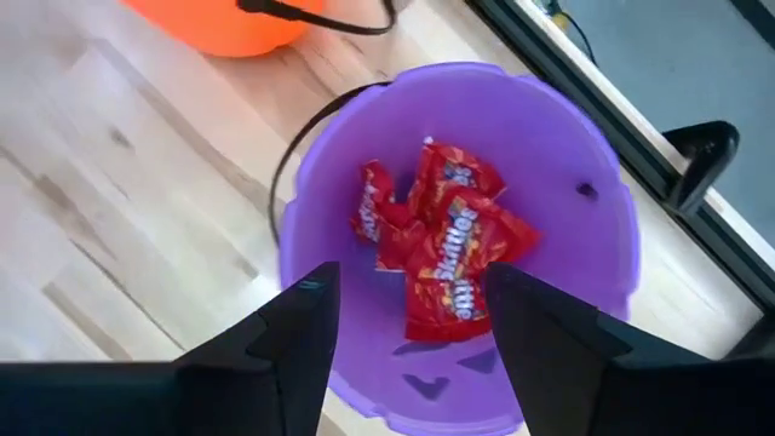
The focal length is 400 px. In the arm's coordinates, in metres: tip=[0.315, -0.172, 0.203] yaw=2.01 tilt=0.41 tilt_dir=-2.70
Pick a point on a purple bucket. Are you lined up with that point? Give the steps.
Purple bucket: at (591, 193)
Going straight down, the gripper lands at: (401, 253)
Offset right in the picture ≈ 0.099 m
Offset up in the picture ≈ 0.035 m
Picture right, in the arm's axes = (cos(yaw), sin(yaw)) = (cos(2.01), sin(2.01)) = (-0.425, 0.905)
Picture up, in the arm's axes = (-sin(yaw), cos(yaw)) = (-0.905, -0.425)
Move = offset right · picture right + offset up · picture up = 0.099 · (-0.425, 0.905) + 0.035 · (-0.905, -0.425) = (-0.074, 0.075) m
New position = tip + move = (0.315, -0.172) + (-0.074, 0.075) = (0.241, -0.097) m
Distance to move = √((-0.074)² + 0.075²) = 0.105 m
Lined up (within 0.02 m)? 0.105 ≥ 0.02, so no
